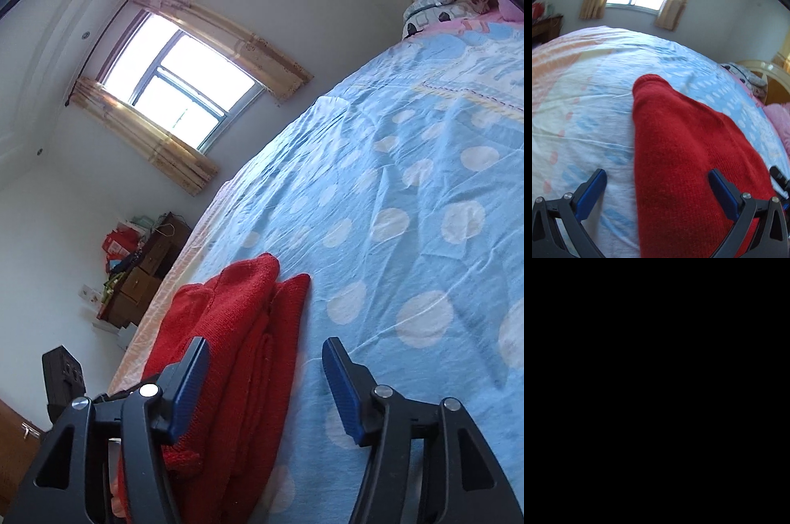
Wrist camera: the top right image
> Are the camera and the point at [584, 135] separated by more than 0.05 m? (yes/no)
yes
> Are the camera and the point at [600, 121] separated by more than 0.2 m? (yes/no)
no
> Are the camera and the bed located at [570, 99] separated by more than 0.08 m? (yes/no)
yes
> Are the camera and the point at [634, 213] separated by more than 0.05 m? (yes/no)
yes
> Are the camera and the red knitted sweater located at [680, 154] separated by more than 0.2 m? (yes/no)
no
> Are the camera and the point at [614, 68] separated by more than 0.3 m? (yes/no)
no
